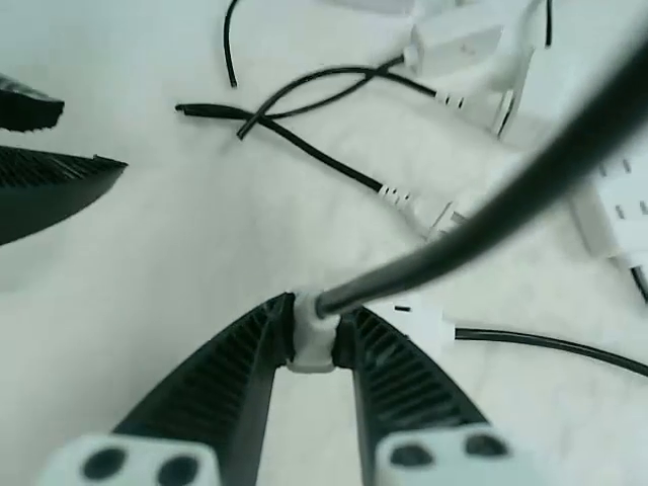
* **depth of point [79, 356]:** 8.3 inches
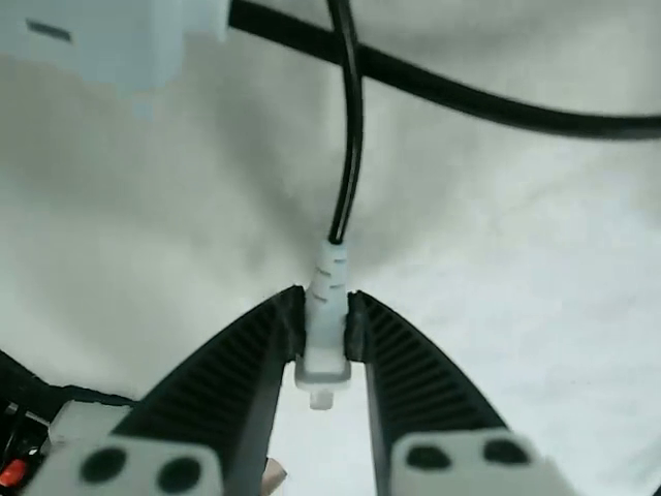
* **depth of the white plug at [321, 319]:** 4.8 inches
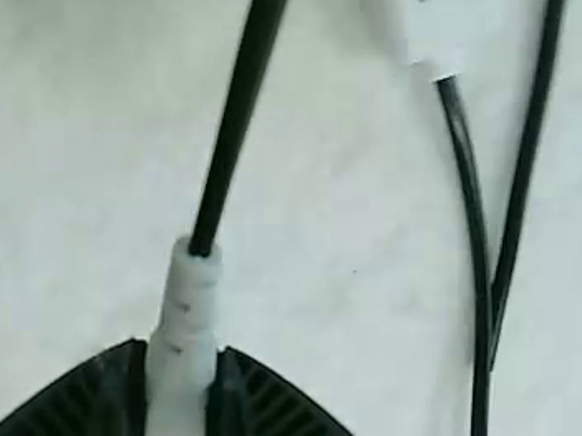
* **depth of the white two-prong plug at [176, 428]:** 4.8 inches
